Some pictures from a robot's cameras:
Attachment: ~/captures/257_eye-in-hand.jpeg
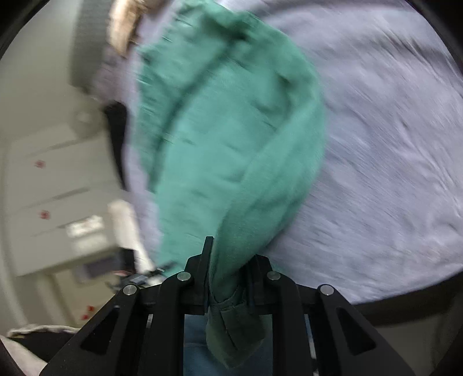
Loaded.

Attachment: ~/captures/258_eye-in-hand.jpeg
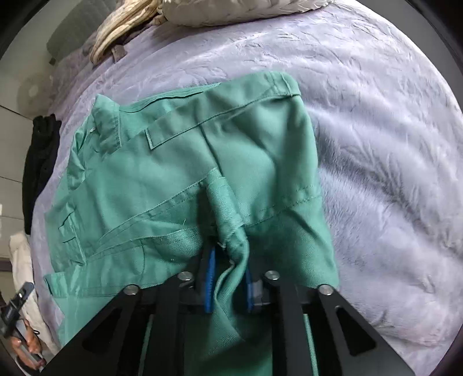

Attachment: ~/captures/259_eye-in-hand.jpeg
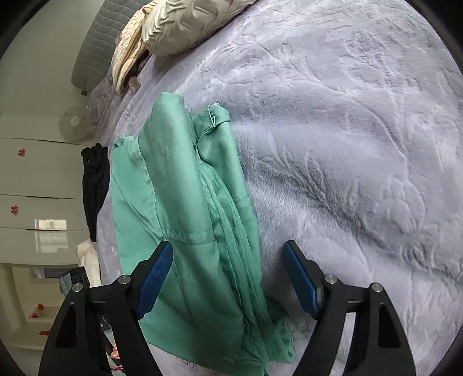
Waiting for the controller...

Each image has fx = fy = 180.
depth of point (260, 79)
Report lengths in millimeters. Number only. 142
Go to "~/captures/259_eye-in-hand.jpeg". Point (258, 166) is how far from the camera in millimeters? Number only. 146
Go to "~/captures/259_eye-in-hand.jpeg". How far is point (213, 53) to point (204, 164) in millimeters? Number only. 162
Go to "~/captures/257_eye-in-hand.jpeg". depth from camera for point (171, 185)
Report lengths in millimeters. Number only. 318
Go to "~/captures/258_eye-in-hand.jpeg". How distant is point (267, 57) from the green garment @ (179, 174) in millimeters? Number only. 158
